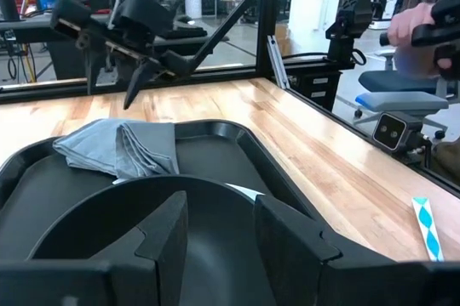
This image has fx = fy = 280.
Pushing the tray at (35,189) from its left side in the image, would it travel toward the edge or the middle of the photo? -> The middle.
If someone looks at a mirrored copy of this photo, which side, left or right, should they search for the tray at (35,189)? -> Right.
Which image half, left or right, should the arm drop a lid in so it shares a side with the grey napkin at (123,148)? -> Left.
If one sentence says the grey napkin at (123,148) is not left of centre and another says the grey napkin at (123,148) is not right of centre, which sentence is wrong, the first or the second? -> The first.
